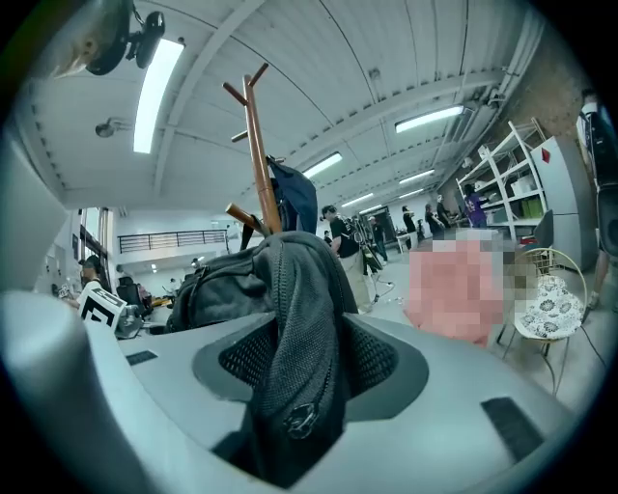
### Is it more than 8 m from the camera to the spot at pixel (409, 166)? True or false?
false

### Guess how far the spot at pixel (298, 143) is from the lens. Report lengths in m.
2.22

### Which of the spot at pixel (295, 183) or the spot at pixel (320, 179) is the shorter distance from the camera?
spot at pixel (295, 183)

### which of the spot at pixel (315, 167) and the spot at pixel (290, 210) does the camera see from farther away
spot at pixel (315, 167)

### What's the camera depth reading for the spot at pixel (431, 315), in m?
0.80

